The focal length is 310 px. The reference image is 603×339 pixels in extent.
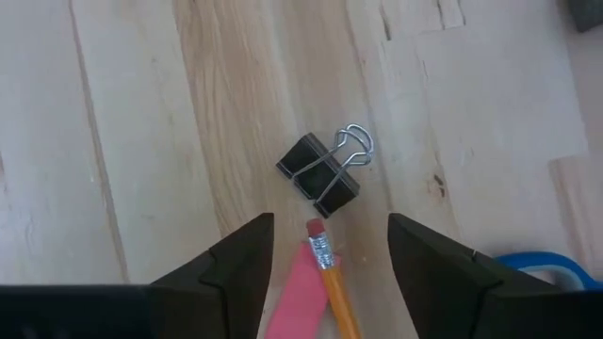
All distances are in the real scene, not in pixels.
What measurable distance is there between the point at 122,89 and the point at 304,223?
0.101 m

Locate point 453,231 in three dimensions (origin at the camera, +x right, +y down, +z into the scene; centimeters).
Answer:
(6.9, 2.7, 13.8)

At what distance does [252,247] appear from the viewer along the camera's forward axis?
7.7 cm

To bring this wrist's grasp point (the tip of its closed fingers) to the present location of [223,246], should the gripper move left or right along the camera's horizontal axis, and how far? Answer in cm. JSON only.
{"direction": "left", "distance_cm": 3.0}

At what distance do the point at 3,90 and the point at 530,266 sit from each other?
0.794 feet

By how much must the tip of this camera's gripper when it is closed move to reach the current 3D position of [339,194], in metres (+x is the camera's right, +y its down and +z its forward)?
(0.005, -0.009, 0.018)

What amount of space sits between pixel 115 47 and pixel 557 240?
0.220 meters

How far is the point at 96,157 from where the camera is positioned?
135 millimetres

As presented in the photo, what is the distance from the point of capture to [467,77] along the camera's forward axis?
0.461 ft

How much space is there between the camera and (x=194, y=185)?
0.136m

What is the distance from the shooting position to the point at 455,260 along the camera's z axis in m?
0.070

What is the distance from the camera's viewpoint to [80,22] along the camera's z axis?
13.6 centimetres

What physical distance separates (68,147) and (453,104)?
0.575ft

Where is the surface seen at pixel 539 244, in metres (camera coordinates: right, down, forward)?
(0.109, 0.034, 0.139)

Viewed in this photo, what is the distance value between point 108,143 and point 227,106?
5.5cm

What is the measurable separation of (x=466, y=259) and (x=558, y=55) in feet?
0.434

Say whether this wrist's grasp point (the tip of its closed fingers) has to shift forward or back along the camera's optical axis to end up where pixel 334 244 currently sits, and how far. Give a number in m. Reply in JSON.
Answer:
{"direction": "forward", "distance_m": 0.028}

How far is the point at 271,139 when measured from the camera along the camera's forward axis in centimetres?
13.7

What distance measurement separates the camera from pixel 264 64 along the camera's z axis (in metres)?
0.138

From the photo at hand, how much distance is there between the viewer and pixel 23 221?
0.133 metres

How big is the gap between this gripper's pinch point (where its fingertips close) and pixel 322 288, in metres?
0.040

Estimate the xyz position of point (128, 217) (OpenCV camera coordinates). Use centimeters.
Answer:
(-7.7, 2.0, 13.4)
